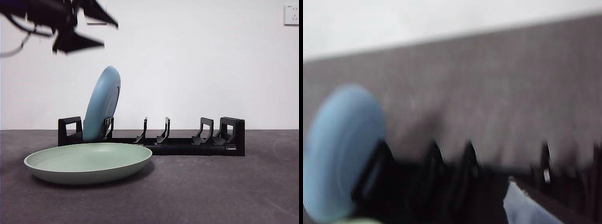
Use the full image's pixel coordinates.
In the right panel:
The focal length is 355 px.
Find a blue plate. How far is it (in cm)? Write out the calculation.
Location: (342, 151)
Opposite edges: (312, 217), (365, 89)
Span in pixels = √((365 - 312)² + (217 - 89)²) = 139 px
Physical span ≈ 18.4 cm
Depth = focal length × physical span / span in pixels = 355 × 18.4 / 139 = 47.0 cm
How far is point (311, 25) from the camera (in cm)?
96.3
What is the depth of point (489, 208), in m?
0.466
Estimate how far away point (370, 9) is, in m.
0.859
